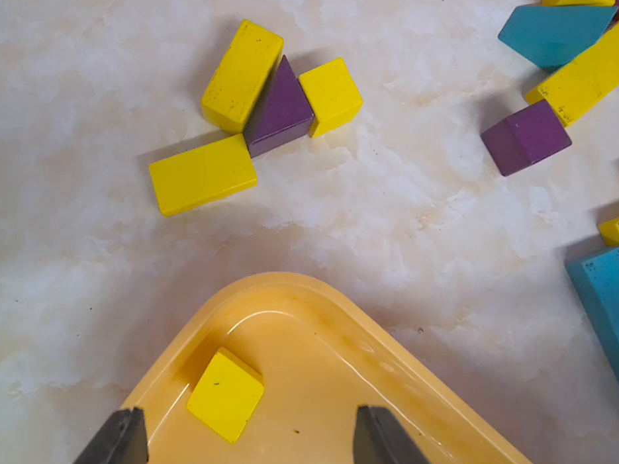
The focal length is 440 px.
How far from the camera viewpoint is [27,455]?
23.6 centimetres

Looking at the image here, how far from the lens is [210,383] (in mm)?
225

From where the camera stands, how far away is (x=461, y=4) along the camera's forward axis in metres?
0.313

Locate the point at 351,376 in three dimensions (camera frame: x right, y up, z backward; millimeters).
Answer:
(22, -75, -267)

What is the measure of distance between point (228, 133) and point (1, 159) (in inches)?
5.61

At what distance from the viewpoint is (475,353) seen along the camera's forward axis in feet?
0.934

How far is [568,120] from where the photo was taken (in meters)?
0.297

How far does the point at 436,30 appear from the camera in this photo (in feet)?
1.010

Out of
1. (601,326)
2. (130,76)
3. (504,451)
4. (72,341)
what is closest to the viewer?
(504,451)

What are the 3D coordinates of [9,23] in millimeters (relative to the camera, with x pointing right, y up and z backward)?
(-199, 129, -259)

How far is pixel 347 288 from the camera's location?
27.6cm

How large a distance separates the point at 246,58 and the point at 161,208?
0.318 ft

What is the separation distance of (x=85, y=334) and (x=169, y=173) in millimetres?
100

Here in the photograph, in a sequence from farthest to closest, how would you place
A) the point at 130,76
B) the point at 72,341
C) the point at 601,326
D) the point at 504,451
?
the point at 601,326, the point at 130,76, the point at 72,341, the point at 504,451

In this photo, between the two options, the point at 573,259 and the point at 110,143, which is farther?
the point at 573,259

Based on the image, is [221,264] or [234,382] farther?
[221,264]

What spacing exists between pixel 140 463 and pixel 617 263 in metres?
0.289

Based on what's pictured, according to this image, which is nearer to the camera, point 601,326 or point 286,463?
point 286,463

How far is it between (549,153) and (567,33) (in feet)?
0.254

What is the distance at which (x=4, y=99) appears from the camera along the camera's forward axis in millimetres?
253

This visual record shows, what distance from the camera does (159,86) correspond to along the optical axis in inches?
10.69

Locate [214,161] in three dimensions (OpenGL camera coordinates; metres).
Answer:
(-0.058, 0.040, -0.257)

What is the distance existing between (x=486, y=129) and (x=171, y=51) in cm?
21.2
